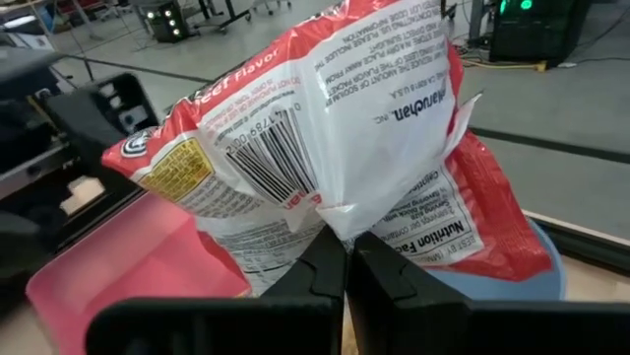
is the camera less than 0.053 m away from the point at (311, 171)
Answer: nope
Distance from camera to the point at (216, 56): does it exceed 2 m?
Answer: yep
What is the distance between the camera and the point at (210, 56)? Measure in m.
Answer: 3.85 m
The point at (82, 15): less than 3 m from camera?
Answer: nope
